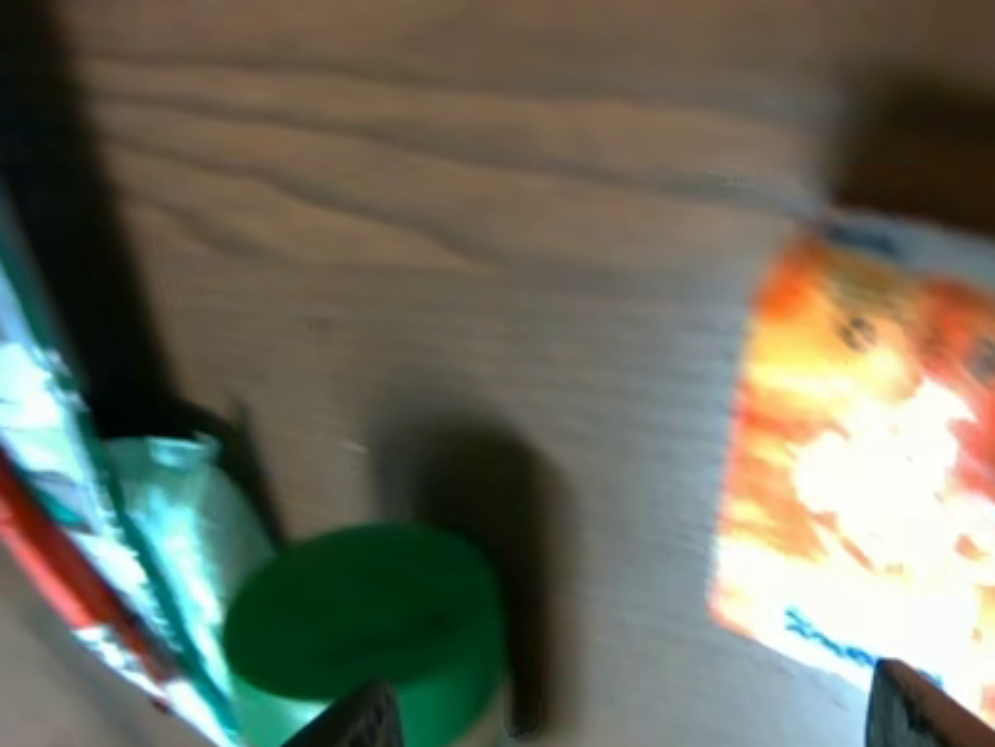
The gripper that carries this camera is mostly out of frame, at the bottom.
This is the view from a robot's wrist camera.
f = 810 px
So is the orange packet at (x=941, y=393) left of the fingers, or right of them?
right
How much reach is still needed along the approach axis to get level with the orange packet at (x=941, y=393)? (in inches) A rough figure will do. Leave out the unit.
1
